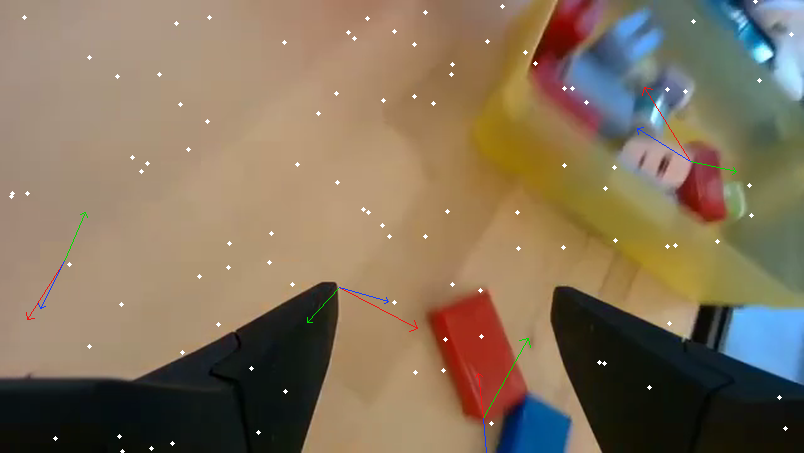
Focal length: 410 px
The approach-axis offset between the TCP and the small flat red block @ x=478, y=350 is 3.4 inches.
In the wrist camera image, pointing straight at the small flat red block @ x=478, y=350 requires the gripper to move down.
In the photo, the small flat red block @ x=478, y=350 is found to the right of the gripper.
